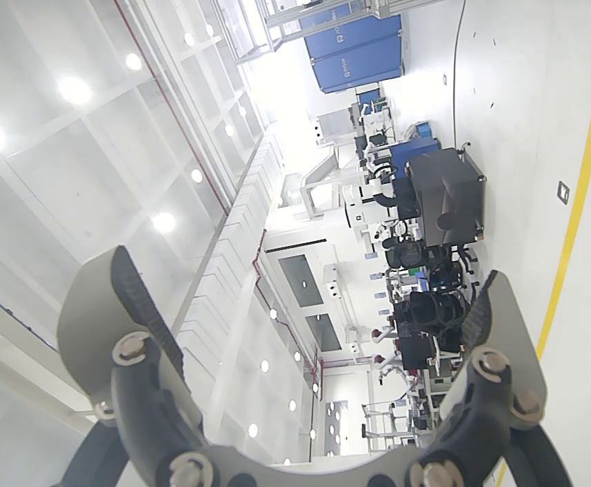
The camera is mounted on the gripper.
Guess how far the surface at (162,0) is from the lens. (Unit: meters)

5.866 meters

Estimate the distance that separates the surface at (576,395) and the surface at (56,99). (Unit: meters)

5.529 meters

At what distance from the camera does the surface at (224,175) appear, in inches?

261.4 inches

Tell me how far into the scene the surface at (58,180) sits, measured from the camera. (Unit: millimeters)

3868 millimeters

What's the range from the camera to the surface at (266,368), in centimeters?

658.6 centimeters

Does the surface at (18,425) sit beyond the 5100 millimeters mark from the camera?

No

